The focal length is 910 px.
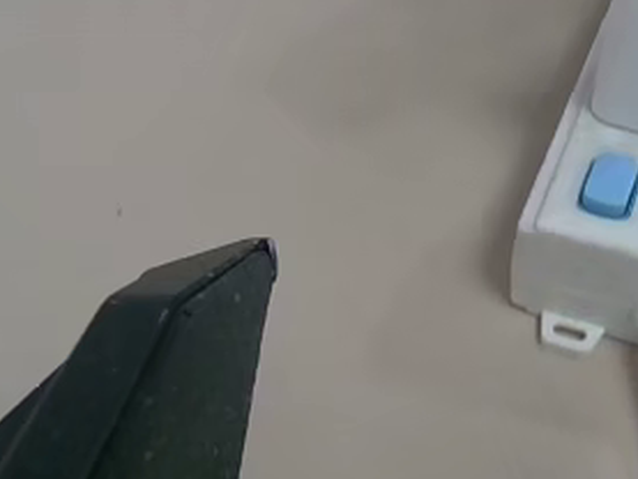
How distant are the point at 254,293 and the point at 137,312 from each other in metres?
0.021

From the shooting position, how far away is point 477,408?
0.689ft

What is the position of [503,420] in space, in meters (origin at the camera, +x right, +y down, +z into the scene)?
(0.043, 0.042, 0.209)

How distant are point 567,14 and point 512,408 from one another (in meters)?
0.154

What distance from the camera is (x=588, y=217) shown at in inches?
8.15

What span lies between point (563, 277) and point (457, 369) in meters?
0.034

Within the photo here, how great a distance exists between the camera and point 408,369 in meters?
0.218

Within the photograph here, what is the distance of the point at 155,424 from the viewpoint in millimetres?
72

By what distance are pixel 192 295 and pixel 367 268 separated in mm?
159

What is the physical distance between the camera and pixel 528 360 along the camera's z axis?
0.717ft

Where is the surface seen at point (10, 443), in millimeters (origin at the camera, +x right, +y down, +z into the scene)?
(-21, 14, 69)

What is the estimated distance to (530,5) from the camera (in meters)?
0.307

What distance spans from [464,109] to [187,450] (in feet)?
0.705

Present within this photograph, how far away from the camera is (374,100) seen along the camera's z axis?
28.5cm

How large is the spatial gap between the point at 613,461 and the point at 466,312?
0.169ft

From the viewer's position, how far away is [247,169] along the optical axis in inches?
10.62

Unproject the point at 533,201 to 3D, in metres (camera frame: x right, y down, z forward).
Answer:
(0.051, -0.009, 0.214)

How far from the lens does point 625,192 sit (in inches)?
8.03
